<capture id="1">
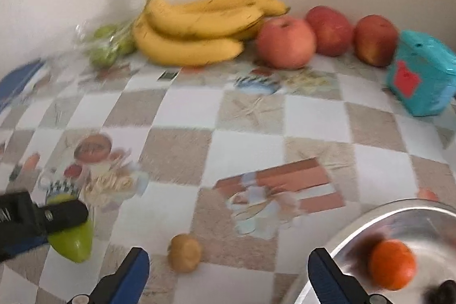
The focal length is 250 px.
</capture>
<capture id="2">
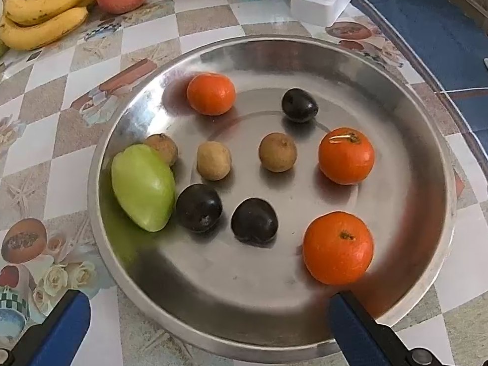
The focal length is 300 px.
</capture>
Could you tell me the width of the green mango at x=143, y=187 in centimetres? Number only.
3.8

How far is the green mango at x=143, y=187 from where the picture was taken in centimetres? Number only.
17.3

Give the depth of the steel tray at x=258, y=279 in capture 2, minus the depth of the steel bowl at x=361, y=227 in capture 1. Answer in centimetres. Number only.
3.5

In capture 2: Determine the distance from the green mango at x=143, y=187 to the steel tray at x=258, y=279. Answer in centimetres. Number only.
8.6

